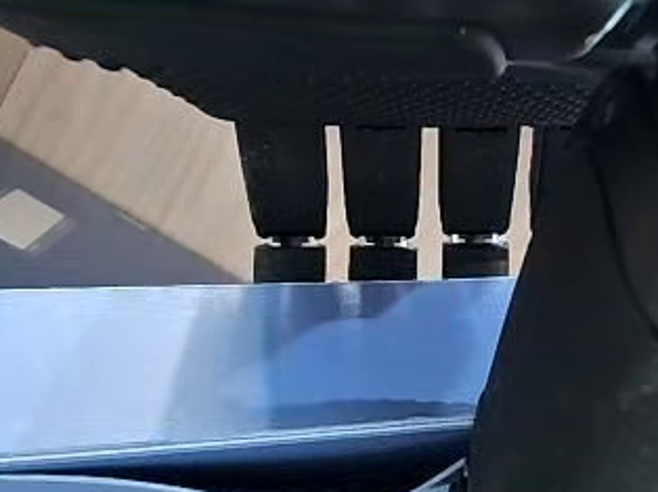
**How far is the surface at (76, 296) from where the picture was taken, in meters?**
Around 0.117 m.

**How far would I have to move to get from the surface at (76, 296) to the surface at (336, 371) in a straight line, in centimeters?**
Around 4.7 cm.

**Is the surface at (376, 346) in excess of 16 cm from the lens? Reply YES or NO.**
NO.

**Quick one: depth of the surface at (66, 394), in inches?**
Around 4.2 in.

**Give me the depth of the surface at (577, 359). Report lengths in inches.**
Around 2.4 in.

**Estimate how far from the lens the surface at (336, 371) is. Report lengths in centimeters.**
Around 10.0 cm.

